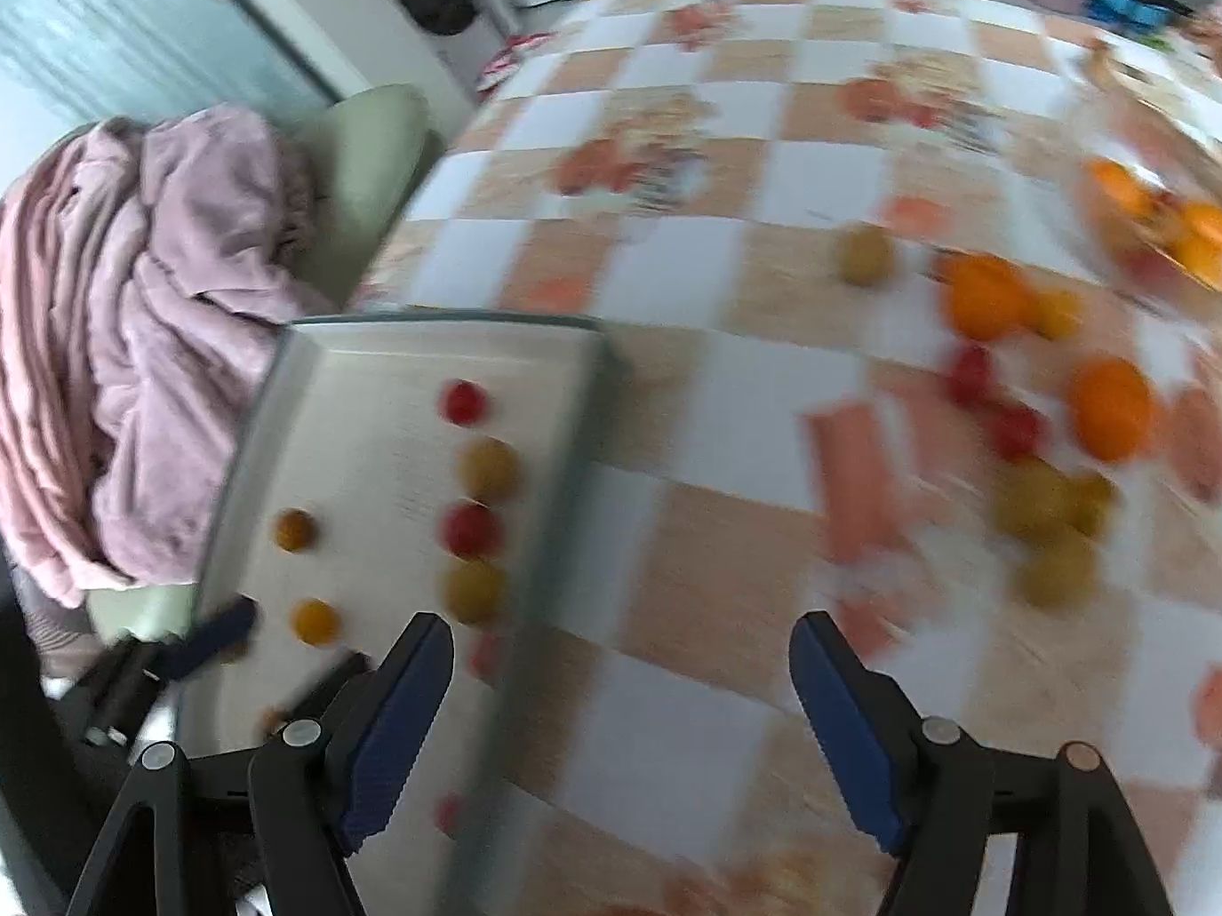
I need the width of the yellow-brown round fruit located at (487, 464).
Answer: 2.4 centimeters
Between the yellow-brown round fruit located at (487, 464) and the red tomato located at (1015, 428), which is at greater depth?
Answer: the yellow-brown round fruit
